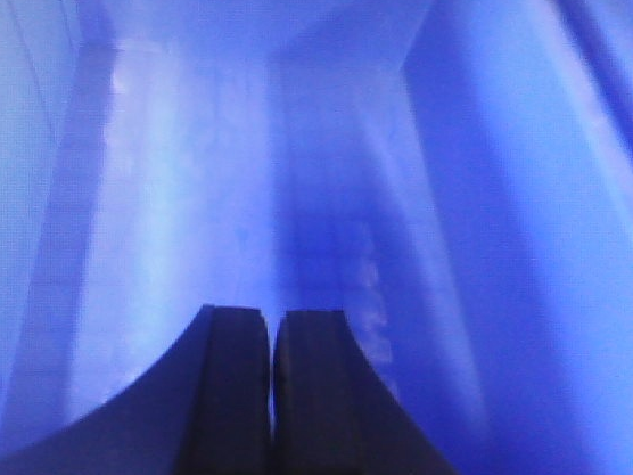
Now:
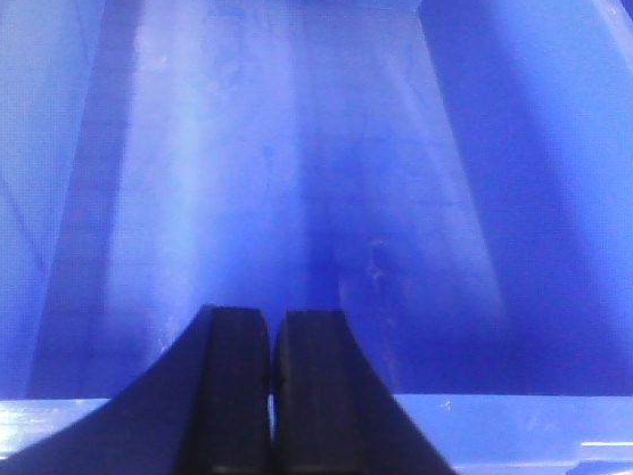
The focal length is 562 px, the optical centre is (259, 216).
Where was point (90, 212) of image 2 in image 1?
[52, 311]
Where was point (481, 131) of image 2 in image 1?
[463, 214]
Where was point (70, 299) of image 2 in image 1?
[27, 413]
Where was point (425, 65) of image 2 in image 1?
[408, 130]
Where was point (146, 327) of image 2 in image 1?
hidden
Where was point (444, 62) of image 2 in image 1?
[428, 129]
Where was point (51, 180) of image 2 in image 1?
[8, 287]
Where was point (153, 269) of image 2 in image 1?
[116, 376]
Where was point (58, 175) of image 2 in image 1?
[17, 277]
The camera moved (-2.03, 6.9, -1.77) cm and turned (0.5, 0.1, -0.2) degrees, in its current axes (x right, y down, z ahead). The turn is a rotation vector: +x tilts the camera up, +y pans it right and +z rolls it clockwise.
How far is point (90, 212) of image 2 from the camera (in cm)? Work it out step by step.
Same point in image 1: (52, 311)
Lens distortion: small
Without the rotation = (52, 311) rotated by (-0.5, -0.1, 0.2) degrees = (50, 315)
Shift in y = 315 - 212 = 103 px
Pixels from centre = 315 - 216 = 99 px
Depth = (focal length * move down - pixels from centre * move ahead) / shift = (562 * 6.9 - 99 * (-1.77)) / 103 = (3877.8 - (-175.23)) / 103 = 4053.03 / 103 = 39.3 cm
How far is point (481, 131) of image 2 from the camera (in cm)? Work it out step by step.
Same point in image 1: (463, 214)
Lens distortion: small
Without the rotation = (463, 214) rotated by (-0.5, -0.1, 0.2) degrees = (462, 220)
Shift in y = 220 - 131 = 89 px
Pixels from centre = 220 - 216 = 4 px
Depth = (focal length * move down - pixels from centre * move ahead) / shift = (562 * 6.9 - 4 * (-1.77)) / 89 = (3877.8 - (-7.08)) / 89 = 3884.88 / 89 = 43.7 cm
